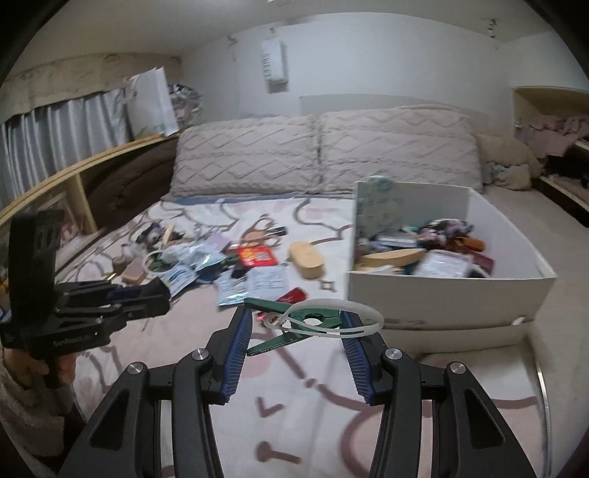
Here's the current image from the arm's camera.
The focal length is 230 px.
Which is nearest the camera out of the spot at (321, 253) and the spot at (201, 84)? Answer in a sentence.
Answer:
Looking at the spot at (321, 253) and the spot at (201, 84), the camera sits closer to the spot at (321, 253).
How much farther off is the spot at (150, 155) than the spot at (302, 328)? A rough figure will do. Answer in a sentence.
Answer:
The difference in camera distance, the spot at (150, 155) minus the spot at (302, 328), is 670 millimetres.
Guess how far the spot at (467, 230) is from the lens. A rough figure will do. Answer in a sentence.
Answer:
The scene depth at the spot at (467, 230) is 343 millimetres.
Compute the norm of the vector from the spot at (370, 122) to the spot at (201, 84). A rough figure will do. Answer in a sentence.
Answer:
From the spot at (370, 122) to the spot at (201, 84) it is 1225 millimetres.
